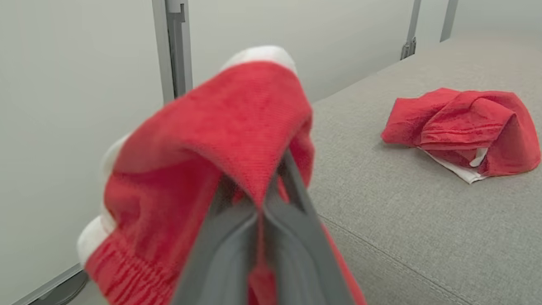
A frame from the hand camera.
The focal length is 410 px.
Prompt: For this image, is the surface at (x=97, y=30) less than 1000mm away from the camera? Write 1 for yes and 0 for no.
Response: 1

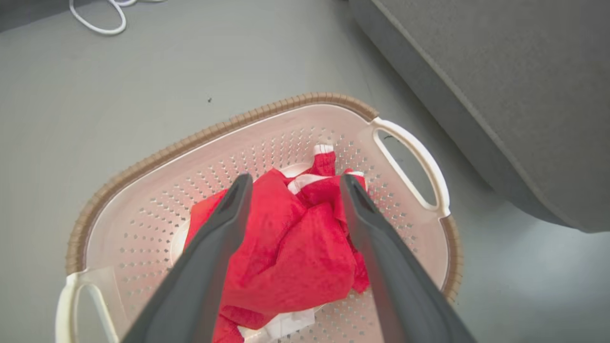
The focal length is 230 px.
Prompt: For this image, is the surface at (x=286, y=184) less than 200mm away from the camera? Write 1 for yes and 0 for no.
Response: 0

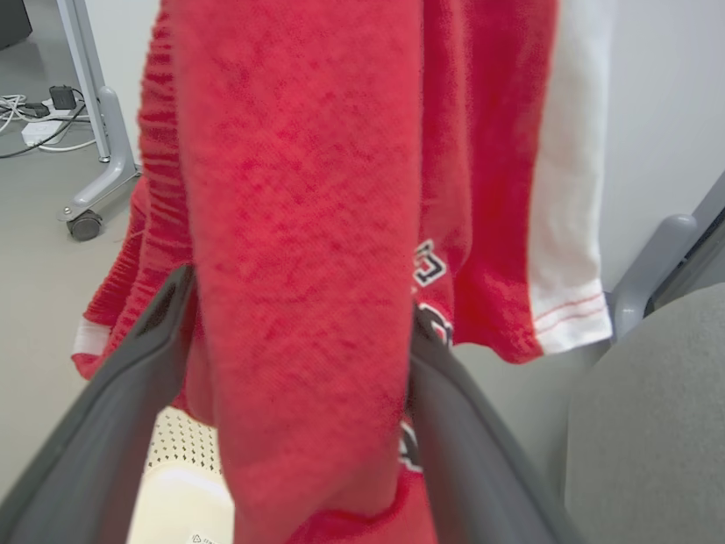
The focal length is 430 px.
Prompt: For this image, is the surface at (x=539, y=432) less than 1500mm away from the camera? Write 1 for yes and 0 for no.
Response: 1

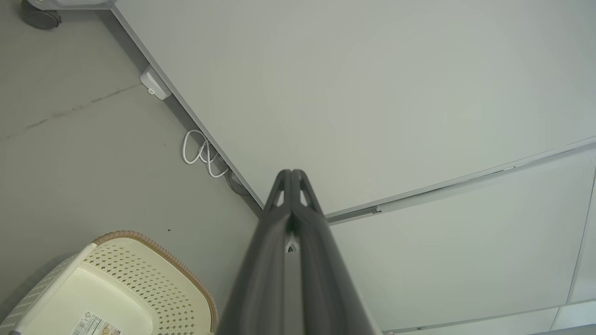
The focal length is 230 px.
Prompt: For this image, is the surface at (x=369, y=266) less than 2000mm away from the camera? Write 1 for yes and 0 for no.
Response: 1

